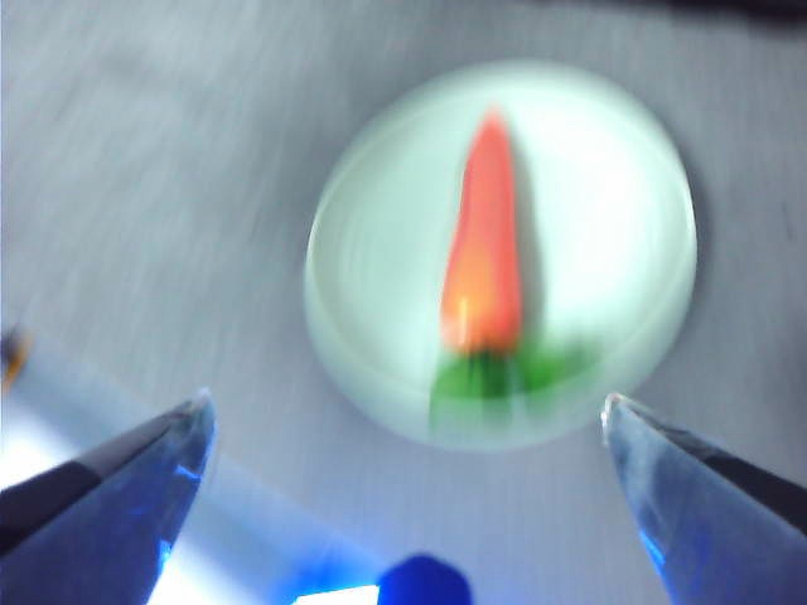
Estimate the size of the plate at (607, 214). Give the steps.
Physical span: about 21.4 cm
Opposite edges: (305, 283), (695, 231)
Span in pixels = sqrt((695 - 305)^2 + (283 - 231)^2) = 393 px
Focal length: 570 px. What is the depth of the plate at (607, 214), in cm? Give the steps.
Depth = focal length * physical span / span in pixels = 570 * 21.4 / 393 = 31.0 cm
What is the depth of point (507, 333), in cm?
25.2
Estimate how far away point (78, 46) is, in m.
0.513
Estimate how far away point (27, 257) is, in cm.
45.1
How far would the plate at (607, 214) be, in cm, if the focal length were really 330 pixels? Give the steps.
Depth = focal length * physical span / span in pixels = 330 * 21.4 / 393 = 18.0 cm
